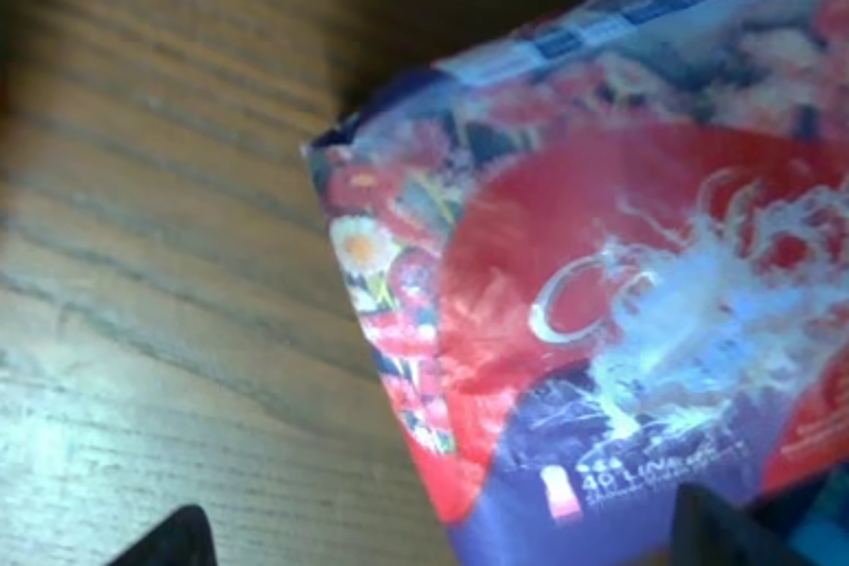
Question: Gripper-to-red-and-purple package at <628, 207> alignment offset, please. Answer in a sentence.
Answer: I'd say 0.038 m right and 0.031 m up.

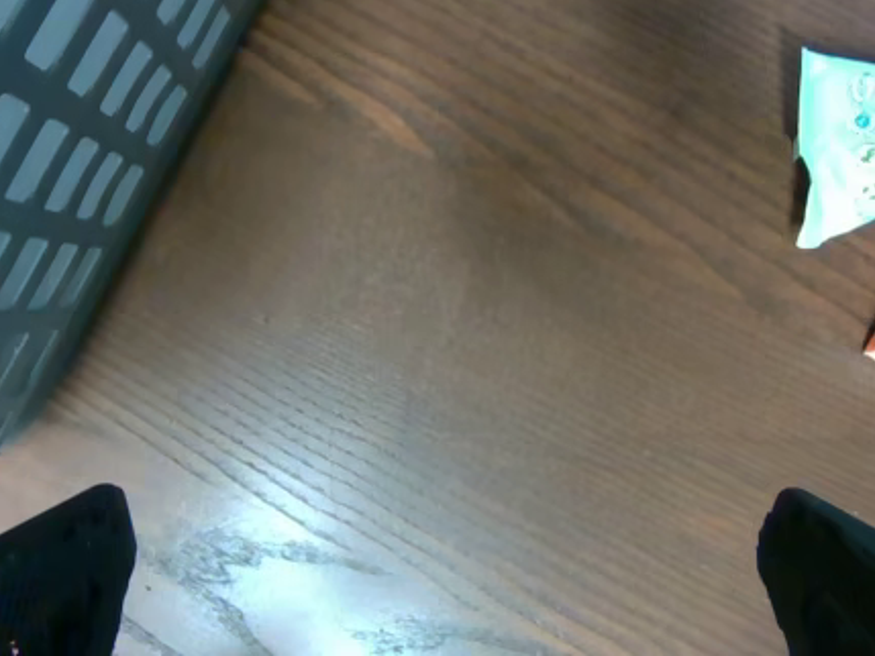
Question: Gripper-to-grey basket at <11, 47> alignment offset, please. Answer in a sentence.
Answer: I'd say 0.107 m left and 0.055 m up.

